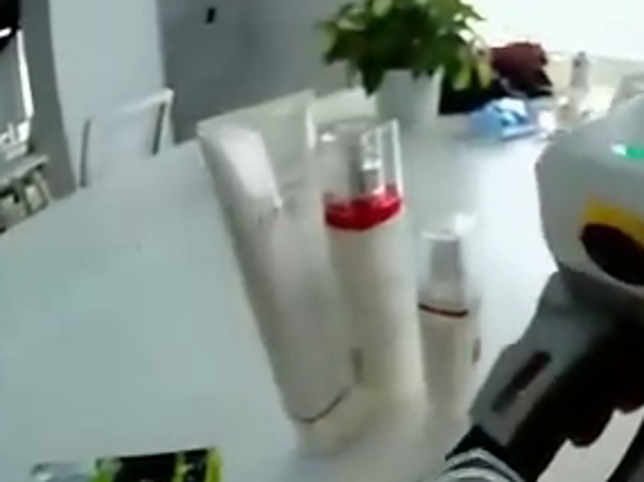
<question>What is the true 3D distance from the potted plant at (405, 26) to the white tube at (279, 274) in millimetres?</question>
<answer>834 mm</answer>
<question>What's the range from the camera to the red-banded bottle at (364, 252) in millimetres?</question>
<answer>235 mm</answer>
<question>In three-dimensional space, how far apart are the small white bottle at (448, 320) and the red-banded bottle at (364, 252) in millimetres?</question>
<answer>53 mm</answer>
<question>How far is the white tube at (279, 274) from me, looking through this camera in millimetres?</question>
<answer>203 mm</answer>
<question>Estimate the real-world distance between the point at (181, 62) and the point at (572, 234). Use millimetres.</question>
<answer>3438 mm</answer>
